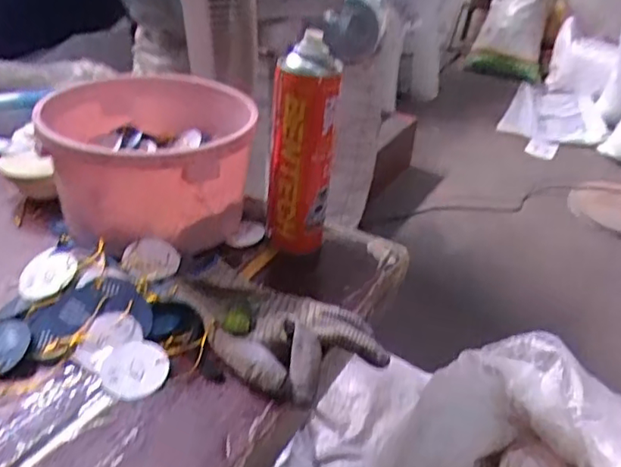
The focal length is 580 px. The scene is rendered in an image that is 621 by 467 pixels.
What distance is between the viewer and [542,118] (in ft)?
6.571

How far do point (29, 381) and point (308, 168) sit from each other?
31.3cm

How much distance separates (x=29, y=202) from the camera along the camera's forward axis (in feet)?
2.178

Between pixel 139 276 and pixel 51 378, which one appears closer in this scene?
pixel 51 378

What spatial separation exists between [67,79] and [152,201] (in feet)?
3.877

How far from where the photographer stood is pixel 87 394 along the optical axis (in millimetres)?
459

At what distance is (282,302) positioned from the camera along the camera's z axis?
0.560 m

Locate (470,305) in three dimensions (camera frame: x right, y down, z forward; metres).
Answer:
(0.503, 0.225, 1.838)

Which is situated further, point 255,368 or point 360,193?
point 360,193

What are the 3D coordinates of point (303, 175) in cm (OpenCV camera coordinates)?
(-0.7, -5.9, 59.2)

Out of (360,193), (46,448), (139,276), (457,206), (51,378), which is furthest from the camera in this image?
(457,206)

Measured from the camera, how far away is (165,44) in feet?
4.320

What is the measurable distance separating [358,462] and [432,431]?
22.0cm

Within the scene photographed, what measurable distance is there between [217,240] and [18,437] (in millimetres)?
276

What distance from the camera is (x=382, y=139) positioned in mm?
1681

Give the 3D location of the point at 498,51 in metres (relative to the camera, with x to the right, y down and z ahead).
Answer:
(0.629, -0.606, 1.955)

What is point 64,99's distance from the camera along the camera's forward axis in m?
0.704

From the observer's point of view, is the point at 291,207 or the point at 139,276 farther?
the point at 291,207

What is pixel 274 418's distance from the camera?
453mm

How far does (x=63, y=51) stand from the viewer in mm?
1976

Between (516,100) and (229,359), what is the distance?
1804 mm

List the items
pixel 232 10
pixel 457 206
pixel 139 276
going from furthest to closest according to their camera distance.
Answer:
pixel 457 206
pixel 232 10
pixel 139 276

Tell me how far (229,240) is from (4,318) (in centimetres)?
22.8
